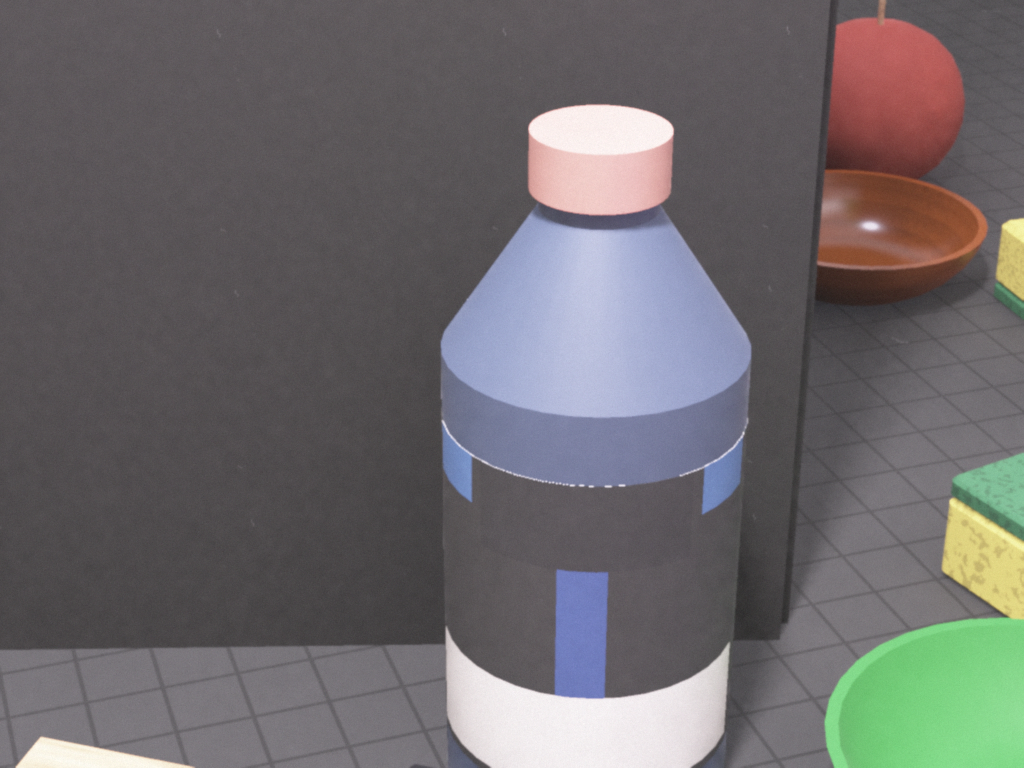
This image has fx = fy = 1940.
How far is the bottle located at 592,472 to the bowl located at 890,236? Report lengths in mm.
382 mm

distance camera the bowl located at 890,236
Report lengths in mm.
753 mm

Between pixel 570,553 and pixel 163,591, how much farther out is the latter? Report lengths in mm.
100 mm

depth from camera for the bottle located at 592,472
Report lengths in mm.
402 mm

